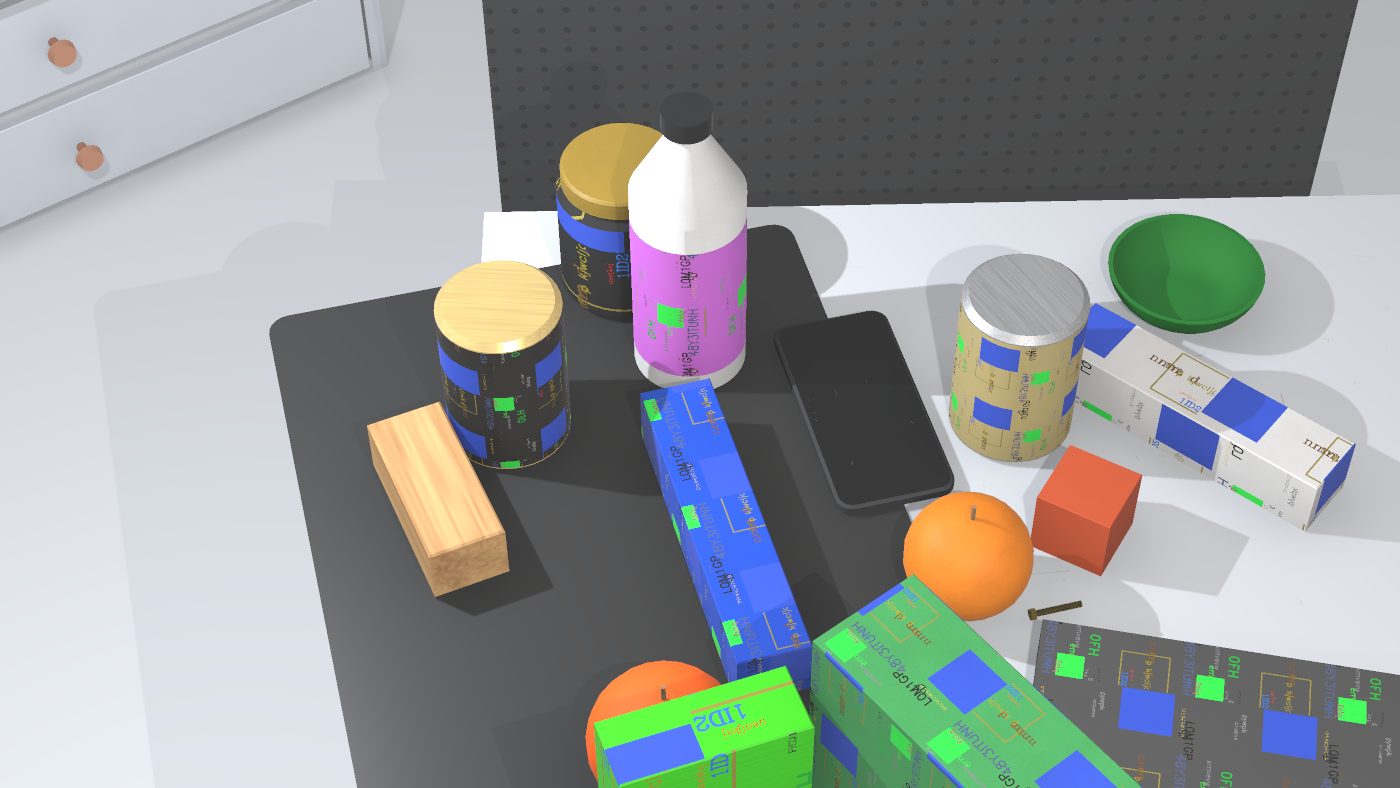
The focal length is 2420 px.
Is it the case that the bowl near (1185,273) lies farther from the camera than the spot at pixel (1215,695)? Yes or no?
Yes
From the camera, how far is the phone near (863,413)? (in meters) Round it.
1.5
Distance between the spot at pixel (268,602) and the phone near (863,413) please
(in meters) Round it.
0.9
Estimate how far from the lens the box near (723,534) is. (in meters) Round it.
1.4
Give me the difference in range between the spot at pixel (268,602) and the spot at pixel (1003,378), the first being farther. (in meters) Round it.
0.8
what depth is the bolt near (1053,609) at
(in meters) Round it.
1.4
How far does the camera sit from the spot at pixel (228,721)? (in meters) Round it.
2.1
